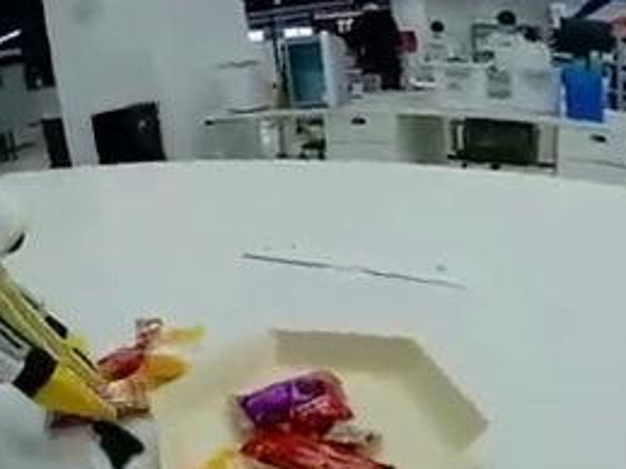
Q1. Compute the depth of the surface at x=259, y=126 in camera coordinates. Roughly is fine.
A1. Somewhere near 363 centimeters.

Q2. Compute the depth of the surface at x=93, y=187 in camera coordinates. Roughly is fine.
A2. Somewhere near 126 centimeters.

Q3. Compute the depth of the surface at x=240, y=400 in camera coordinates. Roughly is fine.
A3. Somewhere near 35 centimeters.

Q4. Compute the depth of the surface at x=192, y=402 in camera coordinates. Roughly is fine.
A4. Somewhere near 34 centimeters.

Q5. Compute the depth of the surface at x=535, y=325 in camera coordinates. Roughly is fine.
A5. Somewhere near 45 centimeters.

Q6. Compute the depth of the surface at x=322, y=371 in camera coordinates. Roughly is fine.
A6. Somewhere near 36 centimeters.

